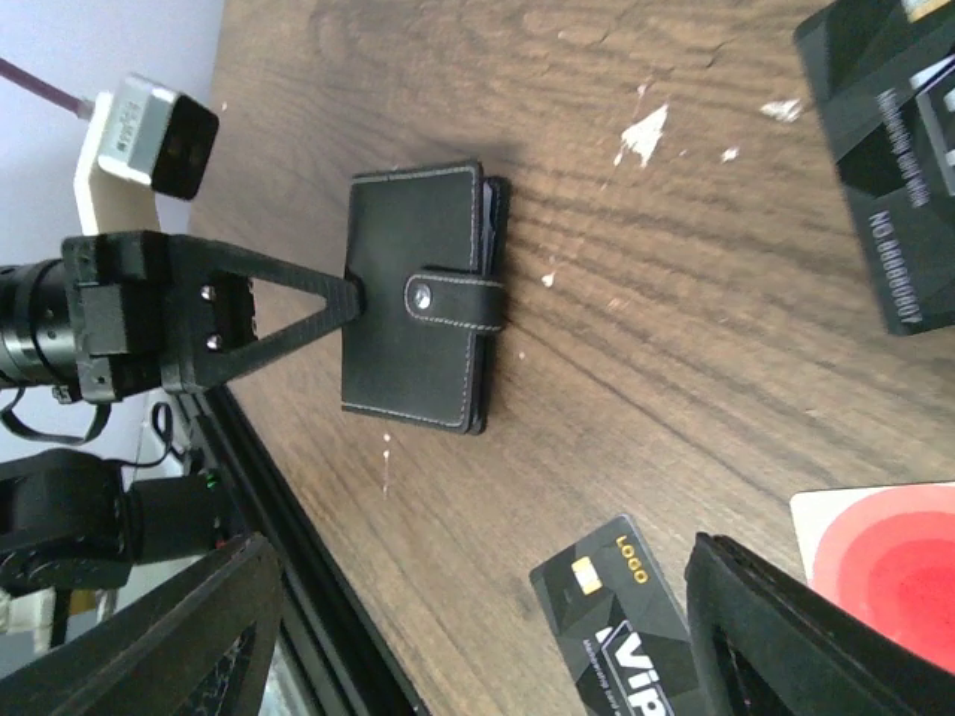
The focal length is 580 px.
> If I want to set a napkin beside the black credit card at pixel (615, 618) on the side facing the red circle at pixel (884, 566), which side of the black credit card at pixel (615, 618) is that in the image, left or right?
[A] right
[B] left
A
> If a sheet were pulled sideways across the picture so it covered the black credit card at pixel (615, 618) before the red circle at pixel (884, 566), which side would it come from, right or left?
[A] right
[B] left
B
